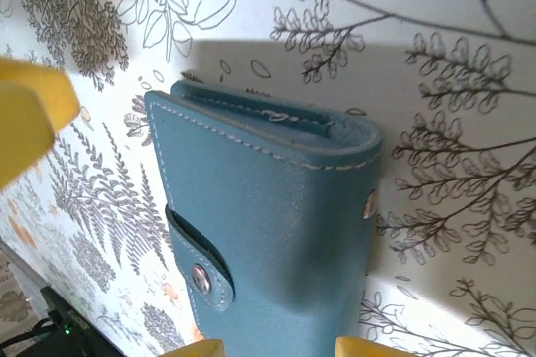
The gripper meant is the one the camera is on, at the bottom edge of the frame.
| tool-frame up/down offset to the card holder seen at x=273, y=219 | up: 3 centimeters |
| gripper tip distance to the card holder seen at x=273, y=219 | 3 centimeters |
